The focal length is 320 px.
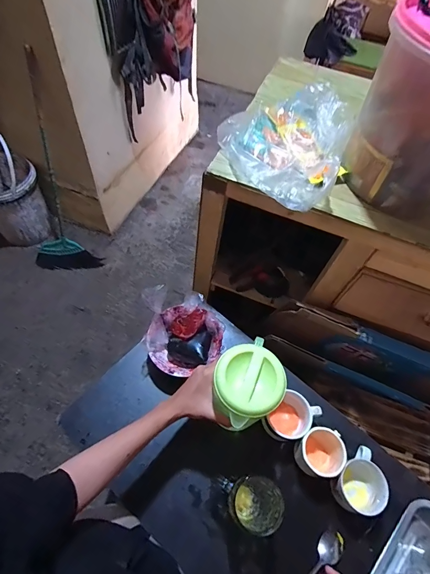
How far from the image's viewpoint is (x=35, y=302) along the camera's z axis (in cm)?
150.3

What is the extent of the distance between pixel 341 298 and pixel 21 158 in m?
1.60

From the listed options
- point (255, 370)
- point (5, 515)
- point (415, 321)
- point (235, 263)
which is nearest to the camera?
point (5, 515)

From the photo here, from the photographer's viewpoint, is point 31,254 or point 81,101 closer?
point 81,101

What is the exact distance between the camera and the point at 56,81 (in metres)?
1.21

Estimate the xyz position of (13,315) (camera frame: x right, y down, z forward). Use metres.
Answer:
(-0.920, 0.131, 1.461)

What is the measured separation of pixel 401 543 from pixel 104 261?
151.1 cm

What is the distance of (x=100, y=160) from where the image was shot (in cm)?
151.4

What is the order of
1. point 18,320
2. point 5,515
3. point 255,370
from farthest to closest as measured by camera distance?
point 18,320
point 255,370
point 5,515

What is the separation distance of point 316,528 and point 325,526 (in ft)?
0.06

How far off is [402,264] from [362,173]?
0.18 m

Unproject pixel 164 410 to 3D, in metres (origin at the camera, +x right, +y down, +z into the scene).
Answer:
(-0.080, 0.196, 0.506)

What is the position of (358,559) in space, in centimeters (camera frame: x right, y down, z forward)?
(24.3, 46.2, 54.2)

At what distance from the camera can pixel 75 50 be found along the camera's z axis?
1.19 metres

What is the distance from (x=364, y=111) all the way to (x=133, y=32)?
1.23 meters

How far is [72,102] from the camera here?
1.27 m

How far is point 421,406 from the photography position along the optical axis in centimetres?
74.5

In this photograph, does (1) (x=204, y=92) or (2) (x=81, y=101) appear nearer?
(2) (x=81, y=101)

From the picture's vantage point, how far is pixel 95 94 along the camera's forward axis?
53.13 inches

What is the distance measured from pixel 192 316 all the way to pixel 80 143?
45.22 inches

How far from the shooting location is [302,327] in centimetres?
85.8

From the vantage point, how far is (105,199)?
5.267 ft

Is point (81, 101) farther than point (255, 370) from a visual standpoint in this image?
Yes
